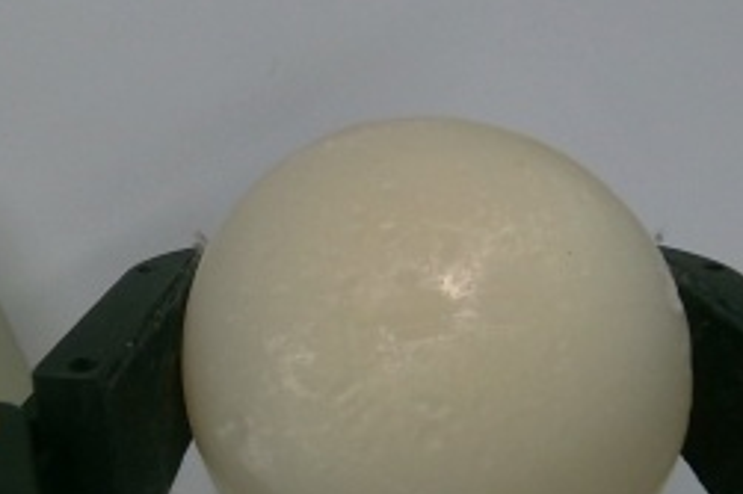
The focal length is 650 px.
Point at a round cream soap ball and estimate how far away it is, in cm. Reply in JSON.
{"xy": [439, 347], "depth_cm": 7.0}
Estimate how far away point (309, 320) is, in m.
0.073
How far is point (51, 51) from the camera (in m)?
0.230
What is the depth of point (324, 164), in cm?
8.3
